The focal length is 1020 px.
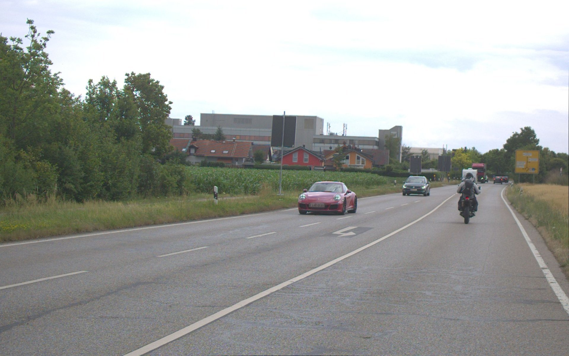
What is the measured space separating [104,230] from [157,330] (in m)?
14.9

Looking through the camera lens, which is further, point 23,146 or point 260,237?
point 23,146

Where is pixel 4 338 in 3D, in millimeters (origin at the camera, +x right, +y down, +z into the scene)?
(-2459, 1443, 8988)

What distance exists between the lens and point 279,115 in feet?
168

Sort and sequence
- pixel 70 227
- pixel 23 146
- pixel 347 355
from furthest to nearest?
pixel 23 146 > pixel 70 227 > pixel 347 355

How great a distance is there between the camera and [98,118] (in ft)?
163

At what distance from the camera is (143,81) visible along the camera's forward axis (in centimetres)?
5545

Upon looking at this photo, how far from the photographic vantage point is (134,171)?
4613cm

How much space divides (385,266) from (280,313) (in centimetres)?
620

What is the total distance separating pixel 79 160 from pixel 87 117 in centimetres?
267

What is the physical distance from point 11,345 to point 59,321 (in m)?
1.39

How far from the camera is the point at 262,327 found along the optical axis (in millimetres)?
10082

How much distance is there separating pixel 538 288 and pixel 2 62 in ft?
101

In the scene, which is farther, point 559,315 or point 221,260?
point 221,260

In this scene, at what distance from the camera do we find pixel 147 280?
45.1 ft

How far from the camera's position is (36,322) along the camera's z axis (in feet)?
32.7

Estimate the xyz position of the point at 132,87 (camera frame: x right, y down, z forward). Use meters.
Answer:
(-8.36, -4.77, 56.37)

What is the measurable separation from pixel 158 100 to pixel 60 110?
14.0 m

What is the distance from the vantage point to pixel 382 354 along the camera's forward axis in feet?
28.3

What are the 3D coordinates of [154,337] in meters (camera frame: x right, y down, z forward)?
(-1.16, 1.46, 9.18)

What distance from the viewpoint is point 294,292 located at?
12.8 metres

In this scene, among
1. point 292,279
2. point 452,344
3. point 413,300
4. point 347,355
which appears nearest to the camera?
point 347,355

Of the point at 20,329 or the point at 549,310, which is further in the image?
the point at 549,310
